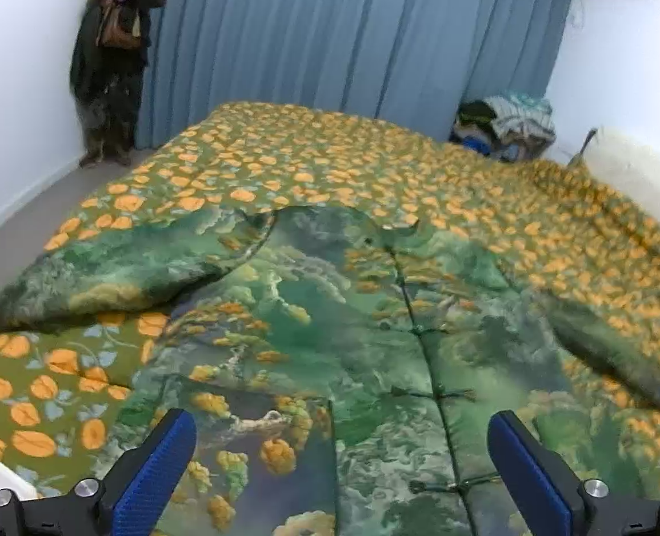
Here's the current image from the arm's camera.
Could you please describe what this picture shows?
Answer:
A green patterned jacket with knot buttons is spread out on a bed with a floral cover, seen between two gripper fingers, with curtains and a pile of folded fabric in the background.
Report the depth value at pixel 274,40. (in cm) Answer in JSON.
Answer:
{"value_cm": 199.8}
Verify: the orange-flowered green bedspread seen at 320,163 has smaller depth from the camera than the jacket seen at 360,368. Answer in JSON.
Answer:
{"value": false}
Tell me how far into the scene the knot-button placket seen at 428,368 sits, measured from the camera. (in cm) Answer in JSON.
Answer:
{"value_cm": 33.0}
How far is pixel 403,315 located from the knot-button placket seen at 428,368, in cm? Answer in JSON.
Answer:
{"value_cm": 8.9}
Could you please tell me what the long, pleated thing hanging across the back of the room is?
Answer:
A curtain
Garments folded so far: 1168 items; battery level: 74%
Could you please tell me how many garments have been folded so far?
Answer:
So far, 1168 garments have been folded.
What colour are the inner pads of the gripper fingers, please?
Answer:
Dark blue
